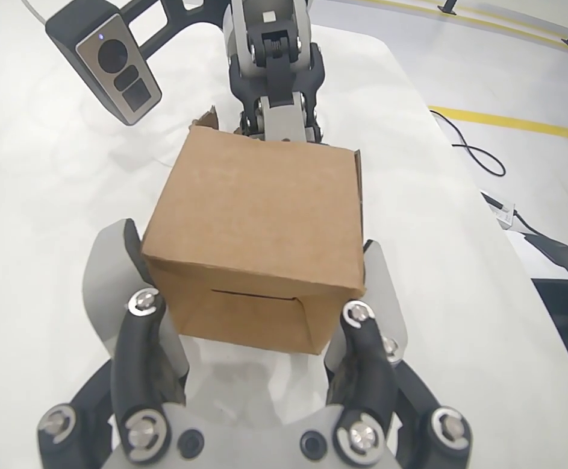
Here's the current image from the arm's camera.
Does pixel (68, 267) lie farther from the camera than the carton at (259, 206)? Yep
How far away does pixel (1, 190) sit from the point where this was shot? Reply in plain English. Around 17.9 centimeters.
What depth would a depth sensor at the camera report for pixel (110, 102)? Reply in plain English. 16.3 centimeters, roughly.
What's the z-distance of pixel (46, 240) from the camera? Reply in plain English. Somewhere near 16.8 centimeters.
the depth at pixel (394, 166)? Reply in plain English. Roughly 29.1 centimeters from the viewpoint.
